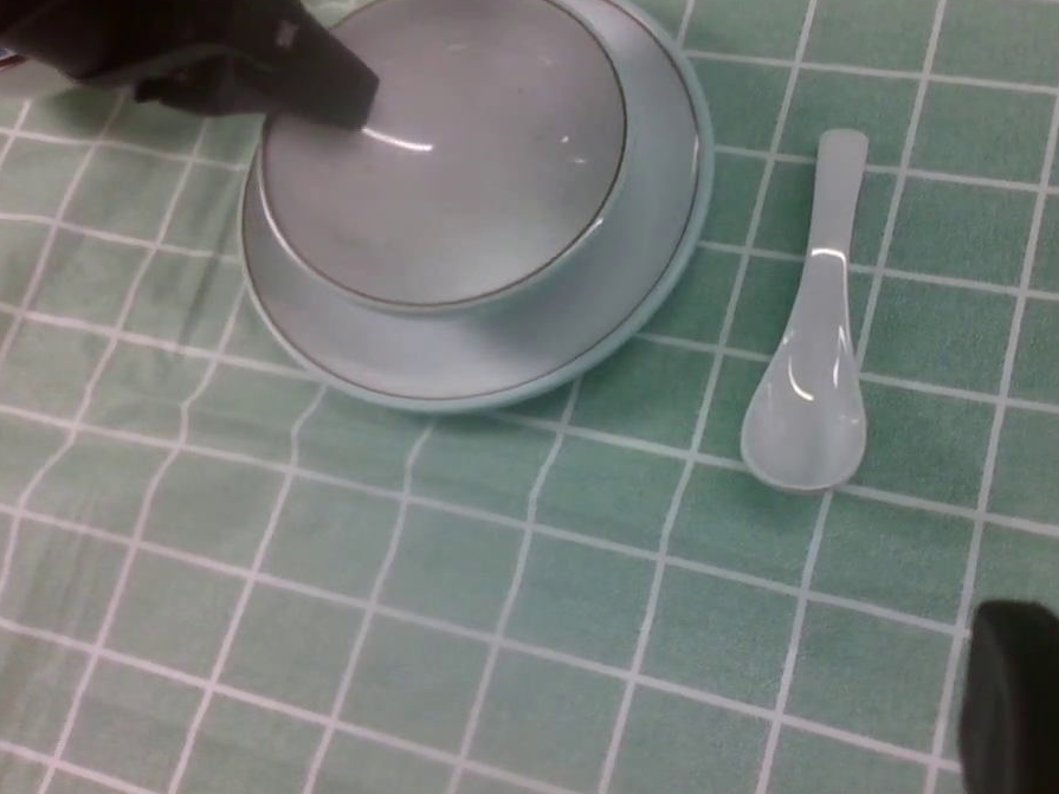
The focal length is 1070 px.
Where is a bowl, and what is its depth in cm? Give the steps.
Pixel: (440, 206)
Edges: (290, 253), (606, 40)
Apparent size = sqrt((606 - 290)^2 + (253 - 40)^2) = 381 px
Real size: about 12.6 cm
Distance from the camera = focal length * real size / apparent size = 1070 * 12.6 / 381 = 35.4 cm
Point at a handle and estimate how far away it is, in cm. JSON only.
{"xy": [845, 144], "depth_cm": 38.3}
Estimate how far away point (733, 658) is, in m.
0.340
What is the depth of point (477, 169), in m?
0.356
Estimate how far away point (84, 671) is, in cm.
37.8
